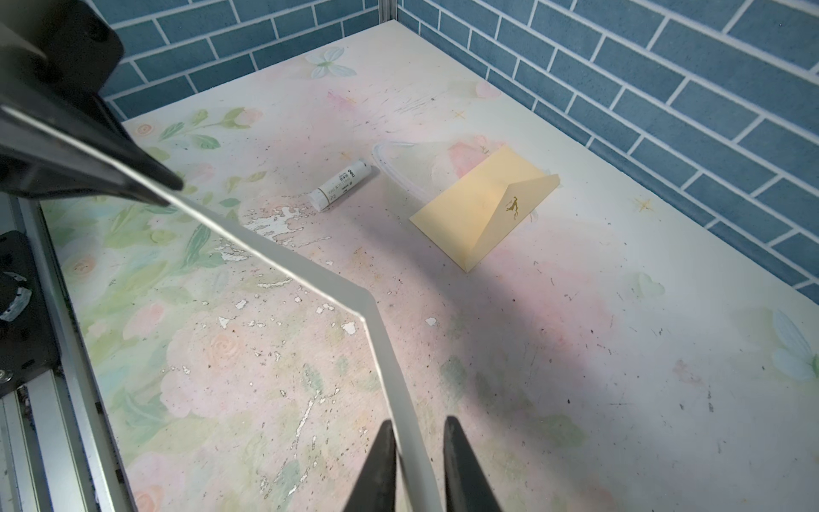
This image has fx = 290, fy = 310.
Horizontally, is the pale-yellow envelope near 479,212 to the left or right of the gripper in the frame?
Right
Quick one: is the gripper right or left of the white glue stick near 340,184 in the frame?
Right
